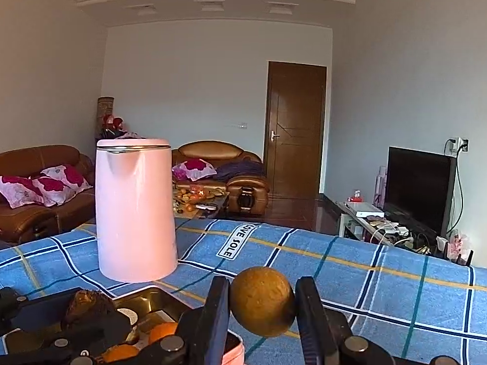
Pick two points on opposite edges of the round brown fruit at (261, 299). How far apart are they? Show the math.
Physical size ≈ 2.8 cm
Edge pixels: (260, 266), (264, 337)
Apparent size = √((264 − 260)² + (337 − 266)²) = 71 px
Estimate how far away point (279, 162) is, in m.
4.465
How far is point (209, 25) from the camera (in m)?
3.884
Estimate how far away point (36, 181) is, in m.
2.070
